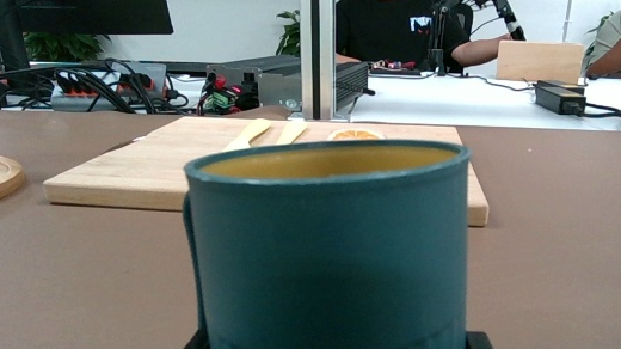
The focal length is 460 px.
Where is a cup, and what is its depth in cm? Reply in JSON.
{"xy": [331, 291], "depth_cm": 9.5}
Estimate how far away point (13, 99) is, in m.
0.772
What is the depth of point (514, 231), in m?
0.320
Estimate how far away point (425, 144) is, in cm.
14.5
